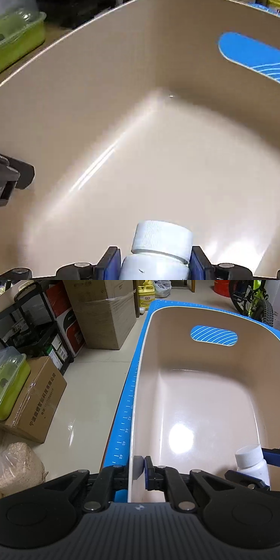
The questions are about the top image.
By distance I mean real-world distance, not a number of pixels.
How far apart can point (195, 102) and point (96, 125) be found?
110mm

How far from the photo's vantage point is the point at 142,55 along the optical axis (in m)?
0.261

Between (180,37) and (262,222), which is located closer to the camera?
(262,222)

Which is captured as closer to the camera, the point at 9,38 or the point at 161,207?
the point at 161,207

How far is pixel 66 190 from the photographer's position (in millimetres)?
238

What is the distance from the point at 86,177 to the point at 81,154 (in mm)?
21

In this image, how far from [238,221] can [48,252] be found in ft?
0.518

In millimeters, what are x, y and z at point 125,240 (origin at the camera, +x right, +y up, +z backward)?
(-12, -77, -210)

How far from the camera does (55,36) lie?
882 mm

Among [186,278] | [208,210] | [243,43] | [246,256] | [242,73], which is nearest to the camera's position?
[186,278]

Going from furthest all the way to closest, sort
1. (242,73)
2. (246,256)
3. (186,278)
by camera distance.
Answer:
1. (242,73)
2. (246,256)
3. (186,278)

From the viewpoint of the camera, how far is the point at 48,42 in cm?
86.3

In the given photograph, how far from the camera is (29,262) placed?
7.91 inches

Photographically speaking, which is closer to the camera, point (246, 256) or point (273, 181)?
point (246, 256)

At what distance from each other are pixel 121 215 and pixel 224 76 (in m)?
0.164

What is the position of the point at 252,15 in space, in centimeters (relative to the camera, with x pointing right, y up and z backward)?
(9.3, 11.1, -21.1)

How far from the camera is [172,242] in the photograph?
11.9 cm

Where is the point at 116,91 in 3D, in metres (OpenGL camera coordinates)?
(-0.022, 0.045, -0.257)

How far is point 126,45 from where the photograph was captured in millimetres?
239

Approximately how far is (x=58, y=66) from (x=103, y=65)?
1.80 inches

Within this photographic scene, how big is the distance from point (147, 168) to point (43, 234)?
108mm

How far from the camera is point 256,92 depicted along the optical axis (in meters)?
0.252

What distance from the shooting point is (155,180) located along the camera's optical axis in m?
0.244
